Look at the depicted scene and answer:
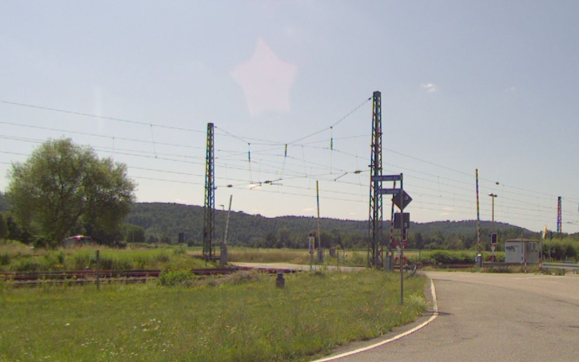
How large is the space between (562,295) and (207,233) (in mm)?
35216

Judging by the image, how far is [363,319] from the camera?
11.2 metres

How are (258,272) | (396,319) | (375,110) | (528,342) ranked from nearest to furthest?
(528,342) < (396,319) < (258,272) < (375,110)

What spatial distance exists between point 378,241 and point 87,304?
22712 millimetres

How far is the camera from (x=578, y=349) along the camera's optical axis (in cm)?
809

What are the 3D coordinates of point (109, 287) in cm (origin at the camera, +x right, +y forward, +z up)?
(-695, 2323, -402)

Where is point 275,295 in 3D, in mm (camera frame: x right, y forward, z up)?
(-445, 19226, -3620)

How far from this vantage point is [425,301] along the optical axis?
51.2ft

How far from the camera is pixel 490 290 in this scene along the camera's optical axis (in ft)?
61.7

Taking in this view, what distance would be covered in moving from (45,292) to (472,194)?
104 ft

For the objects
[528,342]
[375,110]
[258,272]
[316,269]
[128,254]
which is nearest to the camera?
[528,342]

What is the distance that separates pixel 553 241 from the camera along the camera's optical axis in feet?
158

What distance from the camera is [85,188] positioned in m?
64.9

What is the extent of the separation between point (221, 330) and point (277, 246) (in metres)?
55.5

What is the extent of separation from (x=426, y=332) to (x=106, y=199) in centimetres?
6111

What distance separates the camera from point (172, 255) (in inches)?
1777

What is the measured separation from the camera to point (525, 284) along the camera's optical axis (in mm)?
22236

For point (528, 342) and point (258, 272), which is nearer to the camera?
point (528, 342)

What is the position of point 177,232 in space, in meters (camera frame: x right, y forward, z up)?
(-9.30, 49.67, -4.20)

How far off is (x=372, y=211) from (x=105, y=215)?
3901 centimetres

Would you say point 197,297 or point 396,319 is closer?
point 396,319

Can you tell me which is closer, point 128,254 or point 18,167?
point 128,254

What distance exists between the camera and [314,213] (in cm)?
5580
